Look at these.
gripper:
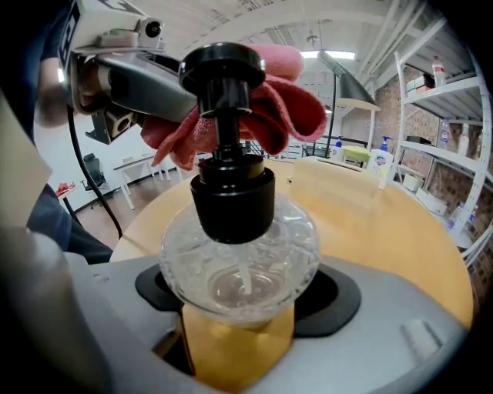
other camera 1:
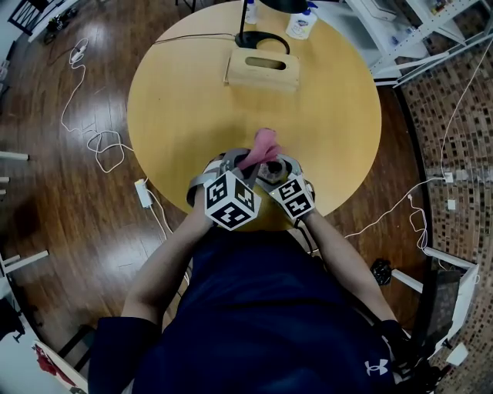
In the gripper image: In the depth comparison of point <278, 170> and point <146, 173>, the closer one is point <278, 170>.
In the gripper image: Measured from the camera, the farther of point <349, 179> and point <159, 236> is point <349, 179>.
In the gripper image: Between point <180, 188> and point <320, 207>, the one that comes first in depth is point <320, 207>.
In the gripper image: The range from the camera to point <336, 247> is 14.0 centimeters.
